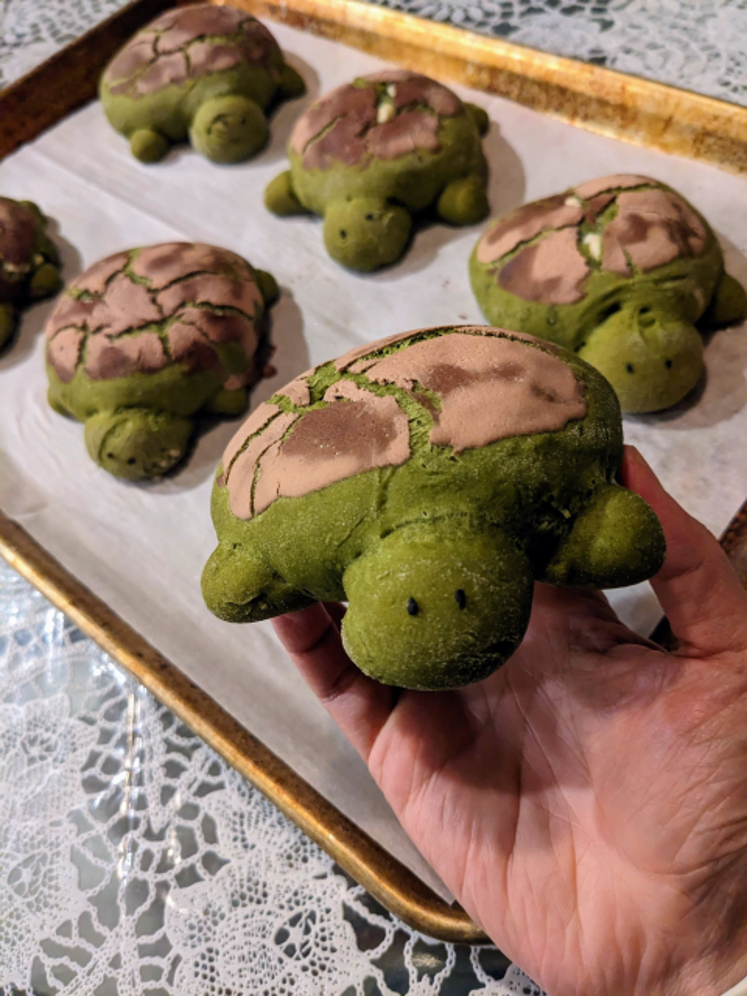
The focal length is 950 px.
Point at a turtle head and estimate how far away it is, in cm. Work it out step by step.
Pixel: (436, 606)
Edge pixels: (343, 635), (531, 576)
Apparent size = √((531 - 343)² + (635 - 576)²) = 197 px
Physical size ≈ 4.4 cm
Depth = focal length × physical size / apparent size = 950 × 4.4 / 197 = 21.2 cm
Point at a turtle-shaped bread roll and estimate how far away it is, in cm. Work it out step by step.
Pixel: (430, 500)
Edge pixels: (218, 537), (620, 459)
Apparent size = √((620 - 218)² + (537 - 459)²) = 409 px
Physical size ≈ 9.6 cm
Depth = focal length × physical size / apparent size = 950 × 9.6 / 409 = 22.3 cm
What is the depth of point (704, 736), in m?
0.237
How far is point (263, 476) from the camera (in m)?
0.238
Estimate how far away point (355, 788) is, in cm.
31.6
